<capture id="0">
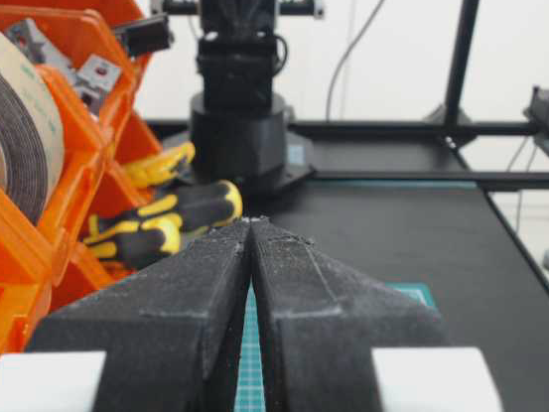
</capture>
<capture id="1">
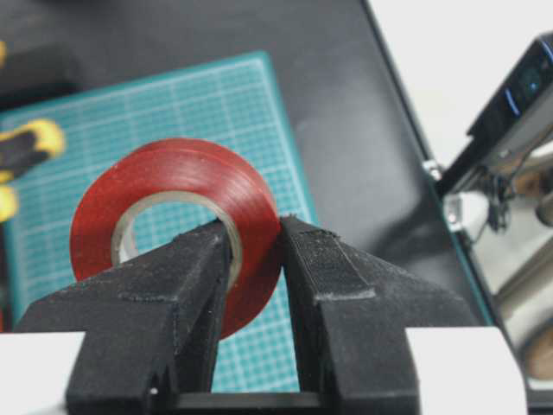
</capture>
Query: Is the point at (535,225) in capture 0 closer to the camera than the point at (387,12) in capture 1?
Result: no
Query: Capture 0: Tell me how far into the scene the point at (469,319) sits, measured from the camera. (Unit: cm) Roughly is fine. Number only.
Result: 11
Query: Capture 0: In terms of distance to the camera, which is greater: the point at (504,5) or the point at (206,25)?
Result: point at (504,5)
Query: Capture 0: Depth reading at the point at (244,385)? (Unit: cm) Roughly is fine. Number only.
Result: 52
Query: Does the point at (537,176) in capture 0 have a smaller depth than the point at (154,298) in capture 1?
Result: no
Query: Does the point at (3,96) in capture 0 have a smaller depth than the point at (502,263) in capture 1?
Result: yes
